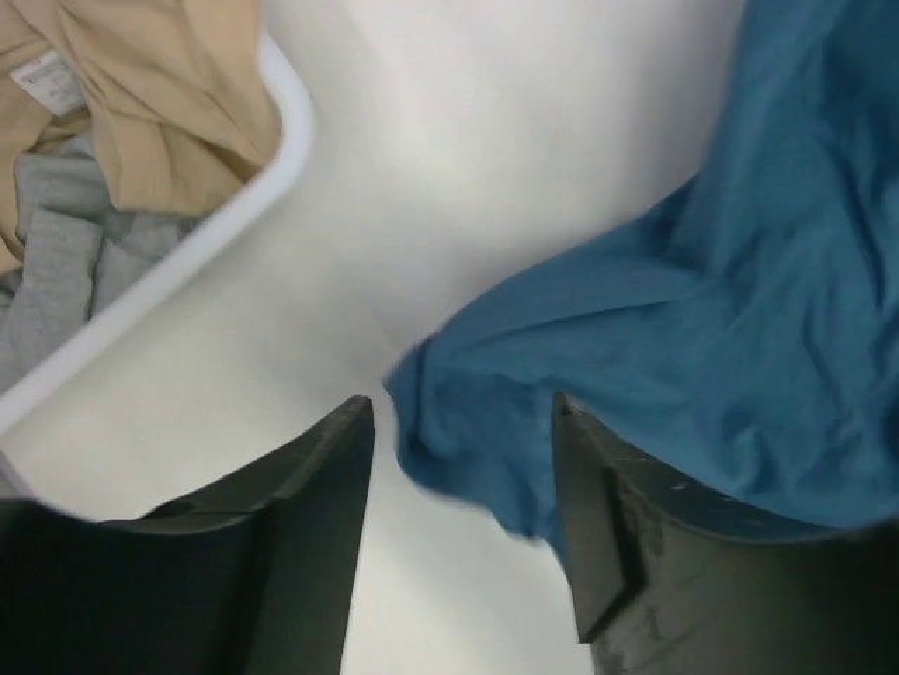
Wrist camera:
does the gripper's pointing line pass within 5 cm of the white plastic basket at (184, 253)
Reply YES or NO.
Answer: NO
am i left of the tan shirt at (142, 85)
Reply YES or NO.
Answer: NO
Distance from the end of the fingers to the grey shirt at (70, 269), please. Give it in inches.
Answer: about 10.9 in
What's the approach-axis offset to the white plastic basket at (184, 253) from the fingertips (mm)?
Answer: about 103 mm
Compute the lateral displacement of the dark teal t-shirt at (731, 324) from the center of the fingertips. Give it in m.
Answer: right: 0.162 m
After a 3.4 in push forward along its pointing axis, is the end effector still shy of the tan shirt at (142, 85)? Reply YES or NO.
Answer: YES
